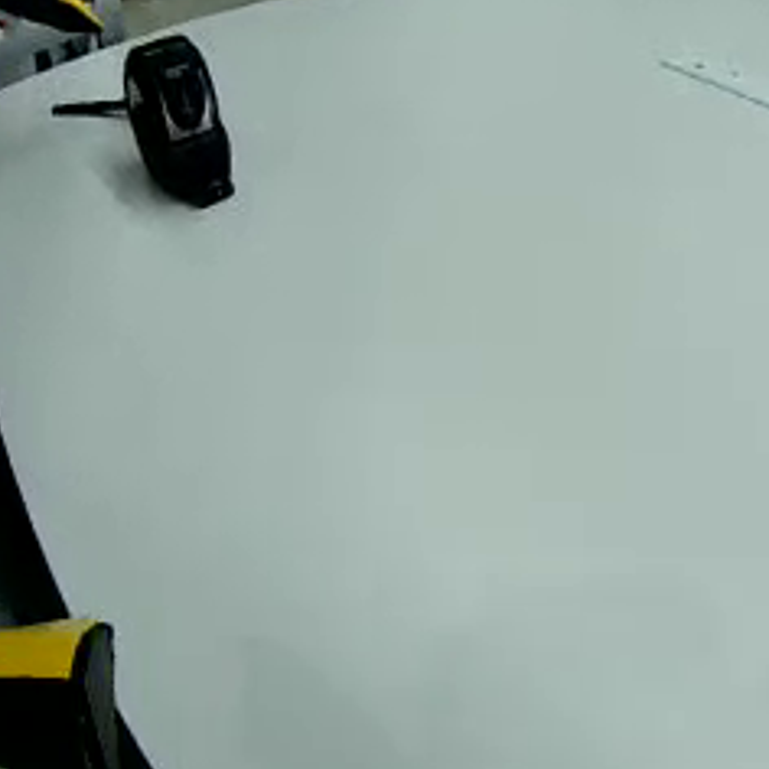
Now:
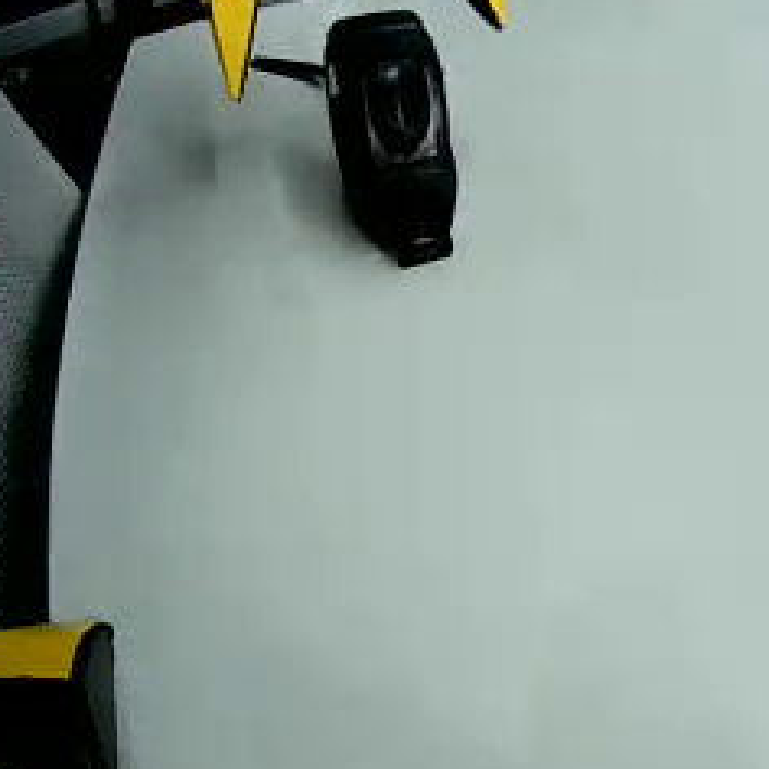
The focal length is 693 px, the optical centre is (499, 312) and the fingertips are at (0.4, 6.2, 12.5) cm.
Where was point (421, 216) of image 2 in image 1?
[210, 171]
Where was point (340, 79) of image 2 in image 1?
[139, 87]
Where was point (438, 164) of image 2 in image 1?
[215, 133]
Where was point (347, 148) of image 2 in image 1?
[147, 139]
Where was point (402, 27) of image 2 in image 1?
[176, 45]
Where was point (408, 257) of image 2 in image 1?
[204, 200]
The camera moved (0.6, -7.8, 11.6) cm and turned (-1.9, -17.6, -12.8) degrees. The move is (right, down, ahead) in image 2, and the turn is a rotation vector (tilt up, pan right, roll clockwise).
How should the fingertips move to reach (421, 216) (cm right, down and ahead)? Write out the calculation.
Same point in image 1: (210, 171)
Lens distortion: too large to triangulate
Depth: about 28.6 cm
Right of the camera = (x - centre x) * depth / focal length = (421 - 499) * 28.6 / 693 = -3.2 cm
Down from the camera = (y - centre y) * depth / focal length = (216 - 312) * 28.6 / 693 = -4.0 cm
Offset = (right, down, depth) - fingertips = (-3.2, -4.0, 28.6) - (0.4, 6.2, 12.5) = (-3.6, -10.2, 16.1) cm
Would the fingertips close on that exact spot? no
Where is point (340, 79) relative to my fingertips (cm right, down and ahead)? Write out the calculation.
Same point in image 1: (139, 87)
Lens distortion: too large to triangulate
Depth: about 28.4 cm
Right of the camera: about -6.9 cm
Down from the camera: about -10.1 cm
Offset = (right, down, depth) - fingertips = (-6.9, -10.1, 28.4) - (0.4, 6.2, 12.5) = (-7.3, -16.3, 15.9) cm
Would the fingertips close on that exact spot? no
